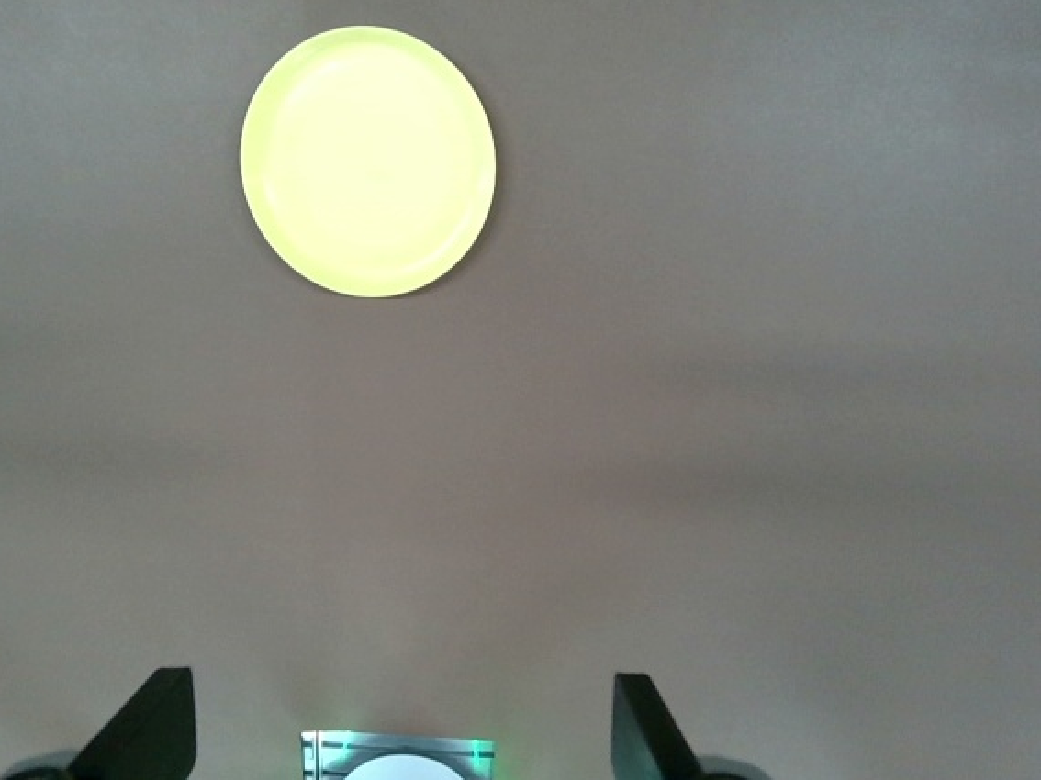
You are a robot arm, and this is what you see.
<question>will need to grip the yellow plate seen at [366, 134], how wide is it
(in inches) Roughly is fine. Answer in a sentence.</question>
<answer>The true width of the yellow plate seen at [366, 134] is 7 in.</answer>
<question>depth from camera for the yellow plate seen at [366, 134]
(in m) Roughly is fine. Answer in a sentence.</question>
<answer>The z-distance from the camera to the yellow plate seen at [366, 134] is 0.52 m.</answer>
